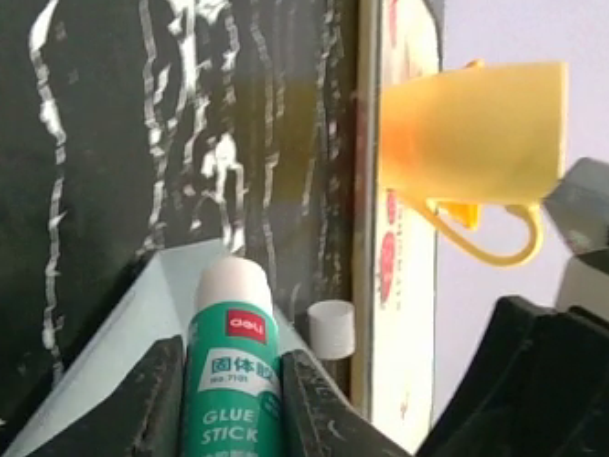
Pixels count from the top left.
### How far is the spot at column 138, row 456 from me, looking through this camera?
86 mm

### Work out how far the spot at column 491, row 22 is from the spot at column 342, row 309.
610 mm

### Is the separation between the spot at column 342, row 309 and the camera under 700 mm? Yes or no?
yes

### Distance of the spot at column 531, row 306 from the lens?
289 mm

### What's the depth to the spot at column 478, row 287?
811 mm

### Which has the larger distance to the camera, the spot at column 328, row 130 or the spot at column 491, row 22?
the spot at column 491, row 22

### distance camera the spot at column 52, row 401
142 mm

